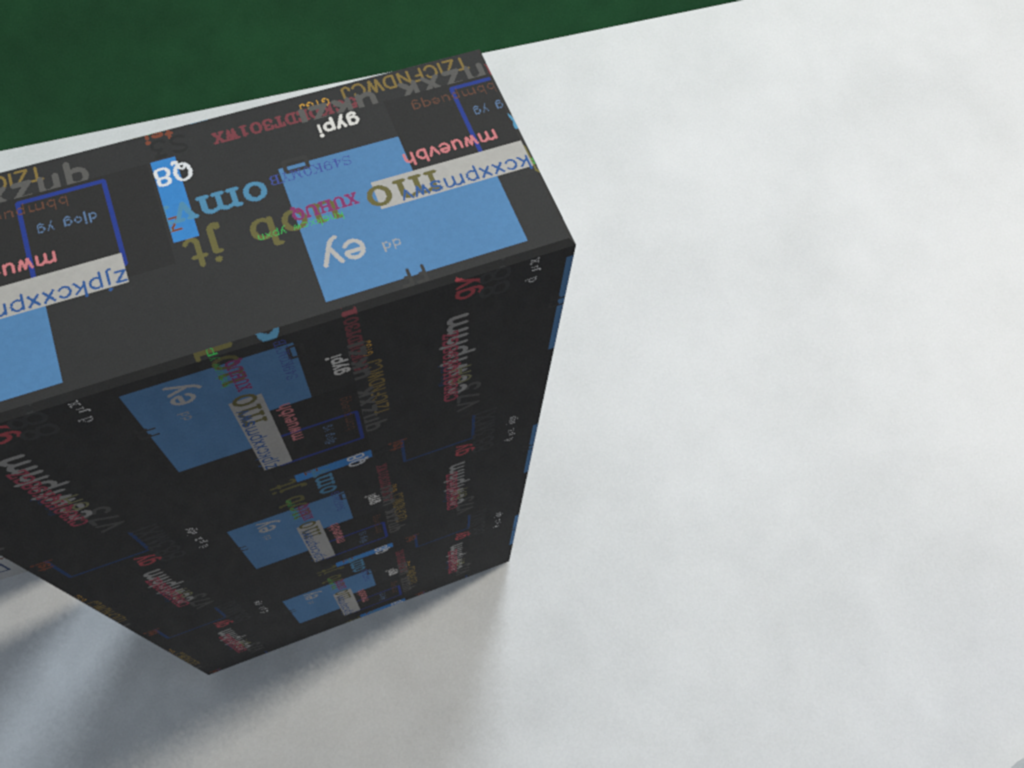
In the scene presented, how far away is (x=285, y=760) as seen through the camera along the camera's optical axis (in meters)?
0.244

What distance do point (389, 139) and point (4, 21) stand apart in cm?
31.9

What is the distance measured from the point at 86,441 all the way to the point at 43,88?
34.3 centimetres

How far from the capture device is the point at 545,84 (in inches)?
13.58

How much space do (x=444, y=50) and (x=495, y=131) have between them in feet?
1.146

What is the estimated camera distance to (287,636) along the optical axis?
246mm

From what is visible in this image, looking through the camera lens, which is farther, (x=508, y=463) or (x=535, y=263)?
(x=508, y=463)

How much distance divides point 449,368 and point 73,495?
5.5 centimetres

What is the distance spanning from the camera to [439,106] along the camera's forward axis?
0.127 meters

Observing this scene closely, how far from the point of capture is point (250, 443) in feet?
0.442

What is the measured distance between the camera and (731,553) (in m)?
0.274

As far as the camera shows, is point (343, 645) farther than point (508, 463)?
Yes

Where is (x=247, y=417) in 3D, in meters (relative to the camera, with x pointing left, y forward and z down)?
(0.036, 0.127, 0.005)

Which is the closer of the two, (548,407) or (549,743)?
(549,743)

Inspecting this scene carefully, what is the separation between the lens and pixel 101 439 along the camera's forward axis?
0.117m

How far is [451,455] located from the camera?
0.172m

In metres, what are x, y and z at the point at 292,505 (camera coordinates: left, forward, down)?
(0.038, 0.163, 0.021)

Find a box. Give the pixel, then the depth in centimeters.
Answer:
(278, 359), 11.7 centimeters
